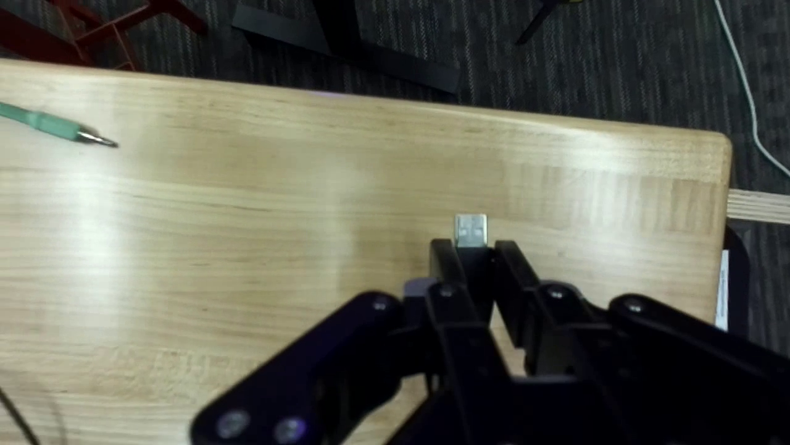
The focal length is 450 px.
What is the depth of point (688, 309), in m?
0.215
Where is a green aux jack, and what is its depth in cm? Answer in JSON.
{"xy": [58, 125], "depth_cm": 20.8}
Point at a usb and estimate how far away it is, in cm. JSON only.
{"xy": [471, 229], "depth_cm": 16.9}
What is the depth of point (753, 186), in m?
1.220
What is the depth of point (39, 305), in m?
0.218
